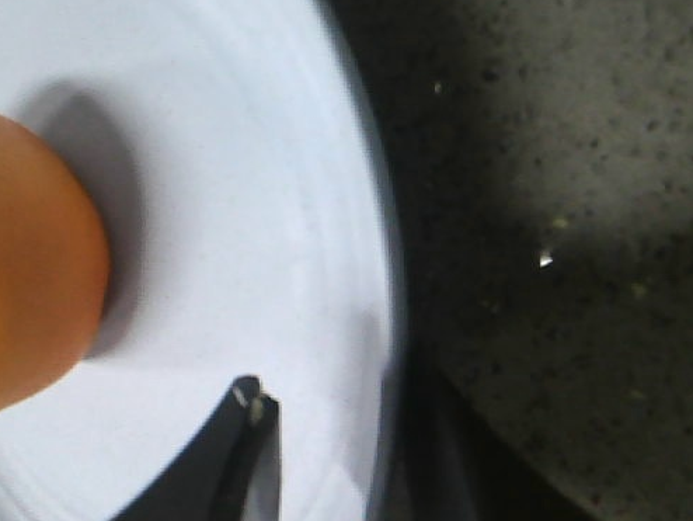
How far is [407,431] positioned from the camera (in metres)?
0.112

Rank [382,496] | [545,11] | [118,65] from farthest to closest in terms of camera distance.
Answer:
[118,65] > [382,496] > [545,11]

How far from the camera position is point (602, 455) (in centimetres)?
12.6

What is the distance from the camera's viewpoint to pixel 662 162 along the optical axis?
0.114 m

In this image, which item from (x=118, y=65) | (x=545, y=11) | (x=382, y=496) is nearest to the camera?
(x=545, y=11)

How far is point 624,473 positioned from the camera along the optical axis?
12.5 centimetres

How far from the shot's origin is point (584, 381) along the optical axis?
12.6cm

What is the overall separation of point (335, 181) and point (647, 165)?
56 millimetres

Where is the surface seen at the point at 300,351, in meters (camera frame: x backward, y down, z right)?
(-0.152, 0.020, -0.010)

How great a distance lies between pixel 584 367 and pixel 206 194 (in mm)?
88

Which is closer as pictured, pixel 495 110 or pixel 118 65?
pixel 495 110

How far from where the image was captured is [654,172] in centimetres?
11.5

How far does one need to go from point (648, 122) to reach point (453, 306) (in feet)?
0.156

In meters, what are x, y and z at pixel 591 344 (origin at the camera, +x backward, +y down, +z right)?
(-0.124, 0.015, 0.043)

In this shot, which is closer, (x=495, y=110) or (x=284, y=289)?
(x=495, y=110)

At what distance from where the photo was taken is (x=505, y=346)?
0.435 feet

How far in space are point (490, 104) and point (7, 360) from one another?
0.355 ft

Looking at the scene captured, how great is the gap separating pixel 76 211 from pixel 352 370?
0.234 ft

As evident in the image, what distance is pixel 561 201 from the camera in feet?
0.405

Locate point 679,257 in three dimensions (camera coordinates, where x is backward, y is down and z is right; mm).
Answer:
(-115, -1, 54)

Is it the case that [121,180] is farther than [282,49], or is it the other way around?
[121,180]

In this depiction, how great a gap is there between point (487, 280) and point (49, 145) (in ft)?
0.358

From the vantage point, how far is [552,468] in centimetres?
13.1
